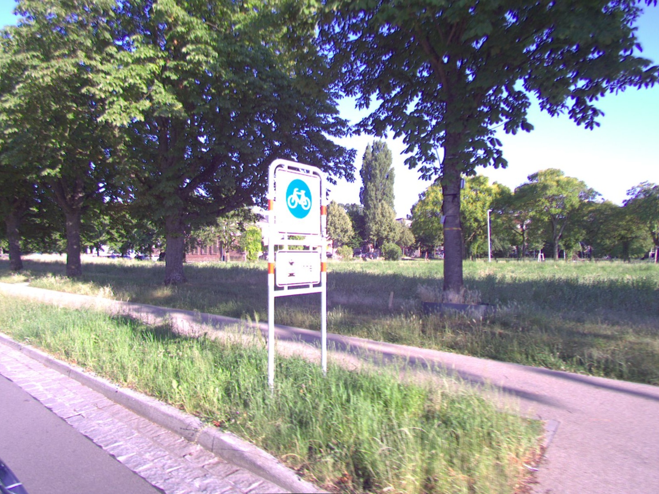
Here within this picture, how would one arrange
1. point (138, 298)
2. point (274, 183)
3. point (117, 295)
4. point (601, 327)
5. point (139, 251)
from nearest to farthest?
point (601, 327) < point (138, 298) < point (117, 295) < point (274, 183) < point (139, 251)

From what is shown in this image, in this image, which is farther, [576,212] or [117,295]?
[576,212]

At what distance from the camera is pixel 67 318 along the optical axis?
28.6 feet

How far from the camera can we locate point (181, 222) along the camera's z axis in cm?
1395

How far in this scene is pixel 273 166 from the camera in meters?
13.7

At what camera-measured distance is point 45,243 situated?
3060cm

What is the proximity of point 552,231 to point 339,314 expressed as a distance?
3602 cm

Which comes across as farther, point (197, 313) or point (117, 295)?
point (117, 295)

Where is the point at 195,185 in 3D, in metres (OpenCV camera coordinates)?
(-4.73, -2.13, 14.27)

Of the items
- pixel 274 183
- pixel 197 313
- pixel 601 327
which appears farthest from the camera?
pixel 274 183

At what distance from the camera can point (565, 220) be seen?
1421 inches

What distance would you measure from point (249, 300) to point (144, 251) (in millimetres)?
62527

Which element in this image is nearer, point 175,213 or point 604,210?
point 175,213

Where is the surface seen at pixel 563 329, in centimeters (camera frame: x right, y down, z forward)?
(371, 127, 678)

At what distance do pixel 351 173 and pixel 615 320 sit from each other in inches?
358

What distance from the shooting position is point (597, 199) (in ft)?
112

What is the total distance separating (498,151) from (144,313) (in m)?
8.82

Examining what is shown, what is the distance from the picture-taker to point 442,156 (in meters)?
7.94

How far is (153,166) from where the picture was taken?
16.3 metres

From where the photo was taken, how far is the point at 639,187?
124 ft

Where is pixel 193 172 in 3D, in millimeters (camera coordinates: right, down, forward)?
(-4156, -2217, 12346)

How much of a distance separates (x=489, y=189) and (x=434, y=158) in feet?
105

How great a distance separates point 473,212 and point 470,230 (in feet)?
30.2
